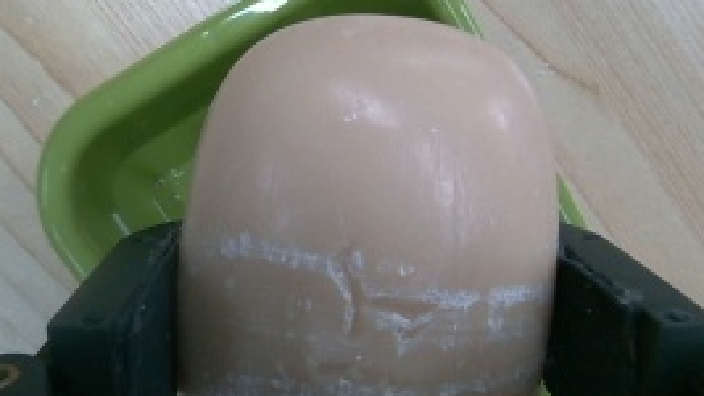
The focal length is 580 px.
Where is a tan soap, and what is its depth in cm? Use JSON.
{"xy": [367, 244], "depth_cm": 7.5}
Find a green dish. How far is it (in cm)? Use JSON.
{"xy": [117, 159], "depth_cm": 12.2}
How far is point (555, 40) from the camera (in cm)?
15.4
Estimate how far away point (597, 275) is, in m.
0.080
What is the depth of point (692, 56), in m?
0.161
